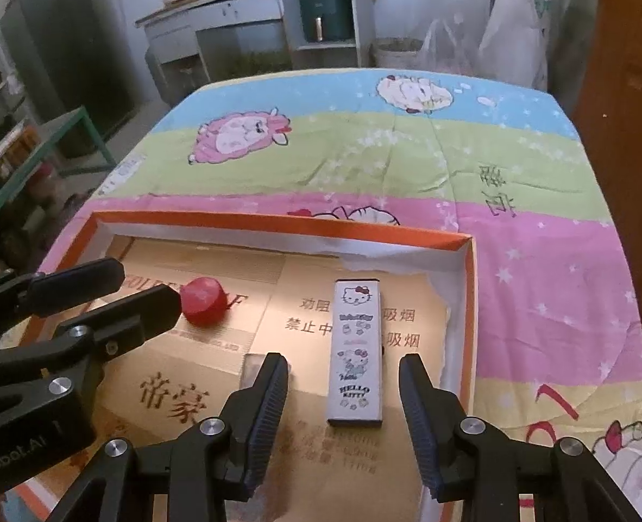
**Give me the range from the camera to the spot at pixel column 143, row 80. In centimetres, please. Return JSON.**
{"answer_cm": 216.4}

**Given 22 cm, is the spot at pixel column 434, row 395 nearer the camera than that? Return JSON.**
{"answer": true}

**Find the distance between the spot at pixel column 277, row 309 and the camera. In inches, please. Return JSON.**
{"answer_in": 7.6}

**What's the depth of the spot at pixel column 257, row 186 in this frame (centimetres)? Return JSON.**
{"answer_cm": 27.3}

